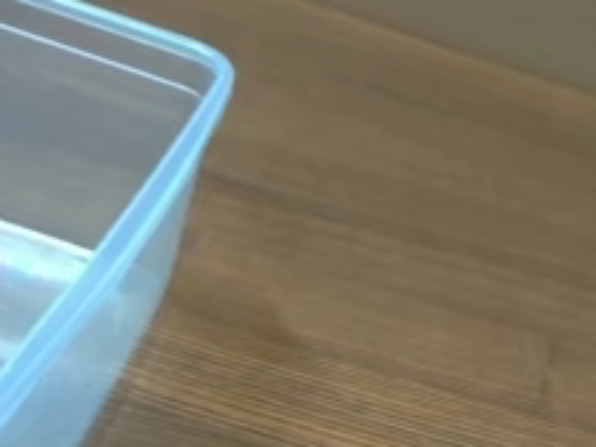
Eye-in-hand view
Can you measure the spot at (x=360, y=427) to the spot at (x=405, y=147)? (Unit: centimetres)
Approximately 21.0 centimetres.
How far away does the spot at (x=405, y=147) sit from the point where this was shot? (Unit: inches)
Approximately 19.1 inches.
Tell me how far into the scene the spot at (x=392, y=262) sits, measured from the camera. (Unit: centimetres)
Approximately 39.6 centimetres.
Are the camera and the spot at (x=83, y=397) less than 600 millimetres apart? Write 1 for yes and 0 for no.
1
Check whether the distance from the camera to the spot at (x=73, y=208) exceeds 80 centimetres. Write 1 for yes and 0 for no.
0
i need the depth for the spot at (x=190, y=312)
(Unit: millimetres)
Approximately 343 millimetres.
